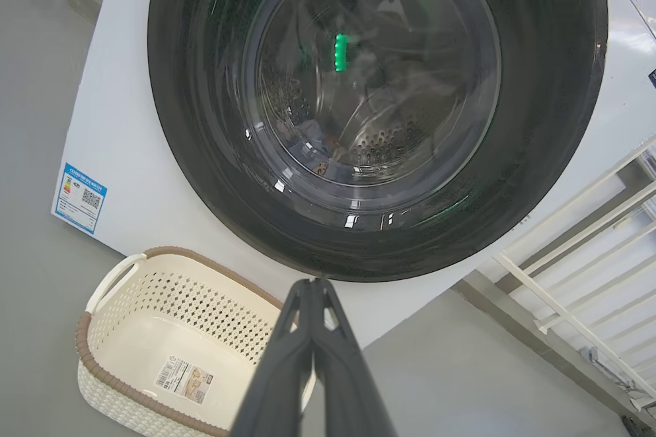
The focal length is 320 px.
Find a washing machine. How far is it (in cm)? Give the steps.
Location: (337, 139)
Endpoints: (60, 172), (604, 172)
Span in pixels = 604 - 60 = 544 px
Real span: about 73.4 cm
Depth = focal length * real span / span in pixels = 320 * 73.4 / 544 = 43.2 cm
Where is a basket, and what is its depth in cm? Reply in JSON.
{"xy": [173, 331], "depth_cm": 52.5}
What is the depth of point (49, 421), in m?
0.36
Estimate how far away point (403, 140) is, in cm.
41.3
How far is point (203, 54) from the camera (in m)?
0.34
